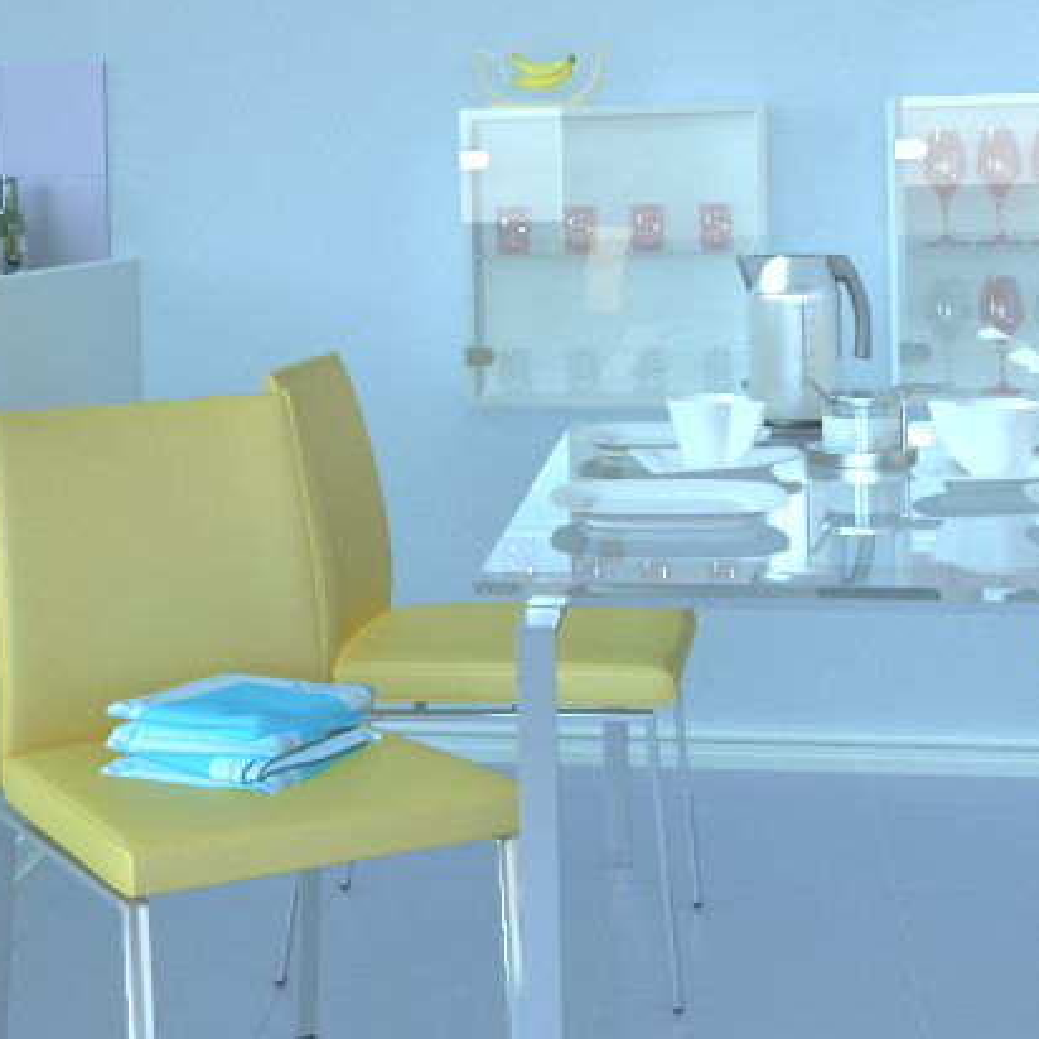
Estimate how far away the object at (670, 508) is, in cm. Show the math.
Edges: (551, 500), (789, 500)
True size ≈ 23.0 cm
Size in pixels = 789 - 551 = 238 px
Focal length ≈ 2240 px
Distance from the camera = focal length × true size / size in pixels = 2240 × 23.0 / 238 = 216.5 cm
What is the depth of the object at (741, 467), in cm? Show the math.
Edges: (636, 462), (802, 457)
True size ≈ 18.1 cm
Size in pixels = √((802 - 636)² + (462 - 457)²) = 166 px
Distance from the camera = focal length × true size / size in pixels = 2240 × 18.1 / 166 = 244.2 cm
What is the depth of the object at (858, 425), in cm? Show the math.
Edges: (821, 422), (905, 423)
True size ≈ 9.5 cm
Size in pixels = √((905 - 821)² + (423 - 422)²) = 84 px
Distance from the camera = focal length × true size / size in pixels = 2240 × 9.5 / 84 = 253.3 cm
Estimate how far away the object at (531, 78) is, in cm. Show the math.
Edges: (474, 69), (603, 67)
True size ≈ 19.7 cm
Size in pixels = √((603 - 474)² + (69 - 67)²) = 129 px
Distance from the camera = focal length × true size / size in pixels = 2240 × 19.7 / 129 = 342.1 cm
